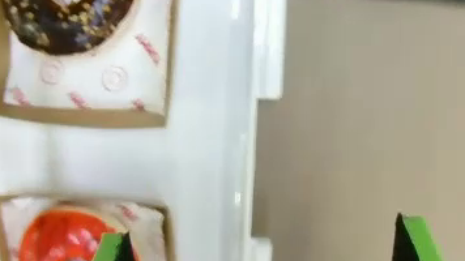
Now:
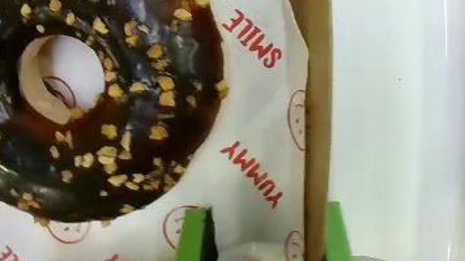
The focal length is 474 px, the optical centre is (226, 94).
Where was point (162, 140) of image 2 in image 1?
[107, 11]
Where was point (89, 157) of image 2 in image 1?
[75, 16]
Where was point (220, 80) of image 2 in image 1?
out of view
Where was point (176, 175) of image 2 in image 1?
[111, 31]
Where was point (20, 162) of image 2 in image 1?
[43, 20]
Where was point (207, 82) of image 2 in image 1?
out of view
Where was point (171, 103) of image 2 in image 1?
out of view
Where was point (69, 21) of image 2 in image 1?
out of view
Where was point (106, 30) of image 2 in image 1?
out of view
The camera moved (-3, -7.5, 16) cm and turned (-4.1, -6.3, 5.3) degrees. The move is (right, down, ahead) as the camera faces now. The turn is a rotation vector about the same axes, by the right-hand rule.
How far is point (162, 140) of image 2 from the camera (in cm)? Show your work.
Same point in image 1: (107, 11)
Lens distortion: small
Corrected for the turn = (107, 11) rotated by (4.1, 6.3, -5.3) degrees = (151, -13)
Shift in y = -13 - 140 = -153 px
Pixels from centre = -13 - 94 = -107 px
Depth = (focal length × move down - pixels from centre × move ahead) / shift = (474 × (-7.5) - (-107) × 16) / (-153) = (-3555 - (-1712)) / (-153) = -1843 / (-153) = 12.0 cm
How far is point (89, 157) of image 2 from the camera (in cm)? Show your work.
Same point in image 1: (75, 16)
Lens distortion: too large to triangulate
Depth by eye ≈ 11.7 cm
